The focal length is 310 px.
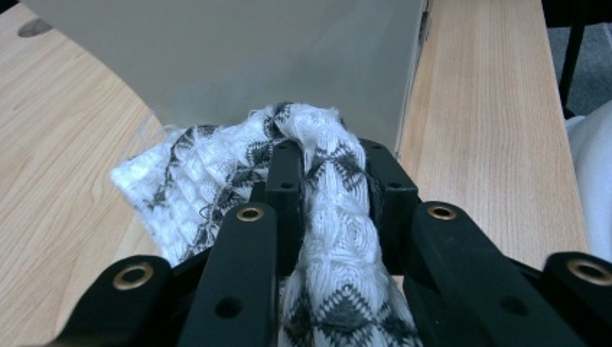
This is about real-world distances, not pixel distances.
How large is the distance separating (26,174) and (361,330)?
0.854 ft

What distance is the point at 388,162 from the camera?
0.10m

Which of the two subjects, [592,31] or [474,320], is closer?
[474,320]

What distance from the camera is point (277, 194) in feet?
0.27

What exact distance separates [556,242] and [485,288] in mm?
137

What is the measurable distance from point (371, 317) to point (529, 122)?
19.7cm

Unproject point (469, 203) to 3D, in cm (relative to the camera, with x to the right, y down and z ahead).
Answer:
(9.0, 1.6, 17.0)

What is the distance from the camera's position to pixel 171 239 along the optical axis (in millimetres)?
124

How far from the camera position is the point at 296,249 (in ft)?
0.27

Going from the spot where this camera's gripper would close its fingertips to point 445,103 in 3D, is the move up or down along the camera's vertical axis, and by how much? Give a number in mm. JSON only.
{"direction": "up", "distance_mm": 55}

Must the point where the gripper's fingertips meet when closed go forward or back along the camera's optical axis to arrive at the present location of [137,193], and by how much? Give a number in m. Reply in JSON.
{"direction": "forward", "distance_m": 0.023}

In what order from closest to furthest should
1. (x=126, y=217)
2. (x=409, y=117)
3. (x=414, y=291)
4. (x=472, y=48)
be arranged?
(x=414, y=291)
(x=126, y=217)
(x=409, y=117)
(x=472, y=48)

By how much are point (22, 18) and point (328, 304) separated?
50.8 cm

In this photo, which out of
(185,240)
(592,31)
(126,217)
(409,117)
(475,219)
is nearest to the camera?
(185,240)

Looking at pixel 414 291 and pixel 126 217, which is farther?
pixel 126 217

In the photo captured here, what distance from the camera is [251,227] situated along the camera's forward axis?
0.232 ft

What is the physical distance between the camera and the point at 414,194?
0.08 meters

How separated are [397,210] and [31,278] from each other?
7.95 inches

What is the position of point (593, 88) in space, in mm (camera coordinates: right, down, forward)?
(1056, -306, 1132)

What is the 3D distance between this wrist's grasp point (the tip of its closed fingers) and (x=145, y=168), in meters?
0.09

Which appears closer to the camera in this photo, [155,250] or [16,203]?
[155,250]

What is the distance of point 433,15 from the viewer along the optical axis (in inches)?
11.11

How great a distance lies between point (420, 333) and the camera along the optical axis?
0.07 metres

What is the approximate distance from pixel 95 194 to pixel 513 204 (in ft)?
0.82

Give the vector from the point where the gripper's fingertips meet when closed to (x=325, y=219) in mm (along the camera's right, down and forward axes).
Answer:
(-5, 5, -32)

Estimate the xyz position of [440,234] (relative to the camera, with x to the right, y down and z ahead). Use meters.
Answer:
(0.030, 0.013, 0.068)

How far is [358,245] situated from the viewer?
7.4 cm
